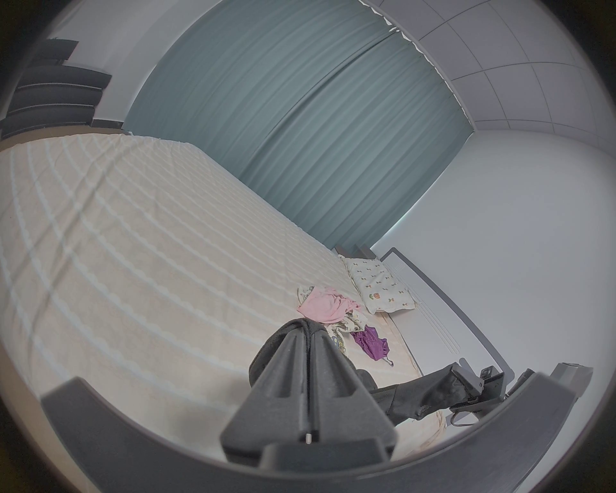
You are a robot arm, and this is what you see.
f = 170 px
Which one is deeper in the image, the surface at (338, 299) or the surface at (436, 162)? Tell me briefly. Answer: The surface at (436, 162).
What's the z-distance of the surface at (175, 174) from the camera? Roughly is fine. Tell me briefly. Answer: Looks like 578 mm.
How far back from the lens is the surface at (432, 296)? Roughly is fine. Tell me briefly. Answer: Its depth is about 1009 mm.
Guess how far the surface at (339, 146) is from the lens. Roughly is fine. Tell me briefly. Answer: About 1445 mm.
Which has the lower depth value, the surface at (227, 147) or the surface at (457, 295)? Tell me briefly. Answer: The surface at (457, 295), I think.
Give the 3D distance separating the surface at (175, 174) and the surface at (338, 299). Roughly is fine. Tell me briefly. Answer: Roughly 872 mm in a straight line.
